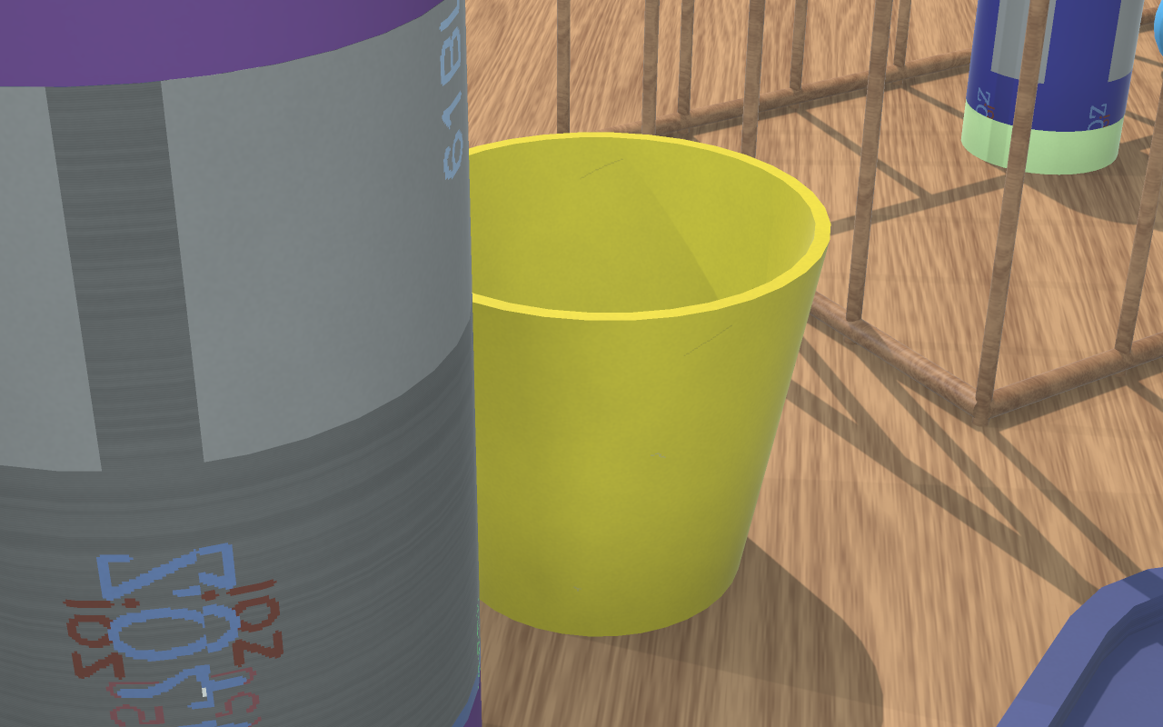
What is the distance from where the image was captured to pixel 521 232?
38.0 centimetres

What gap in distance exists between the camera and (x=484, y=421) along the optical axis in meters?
0.325

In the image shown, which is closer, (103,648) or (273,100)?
(273,100)

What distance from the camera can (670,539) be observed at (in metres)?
0.339

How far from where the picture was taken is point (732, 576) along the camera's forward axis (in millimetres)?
367

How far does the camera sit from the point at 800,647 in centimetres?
35.0

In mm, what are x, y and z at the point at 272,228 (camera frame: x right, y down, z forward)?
(-36, -16, 201)

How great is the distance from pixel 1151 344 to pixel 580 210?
0.166 metres

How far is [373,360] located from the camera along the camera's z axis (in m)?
0.219

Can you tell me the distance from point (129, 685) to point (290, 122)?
0.079m

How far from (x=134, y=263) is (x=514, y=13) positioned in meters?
0.533

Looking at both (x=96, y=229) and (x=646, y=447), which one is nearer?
(x=96, y=229)

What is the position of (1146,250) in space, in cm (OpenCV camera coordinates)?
(14.1, -2.8, 43.2)

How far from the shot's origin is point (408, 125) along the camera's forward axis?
211mm

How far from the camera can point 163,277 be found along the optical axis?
19.8cm
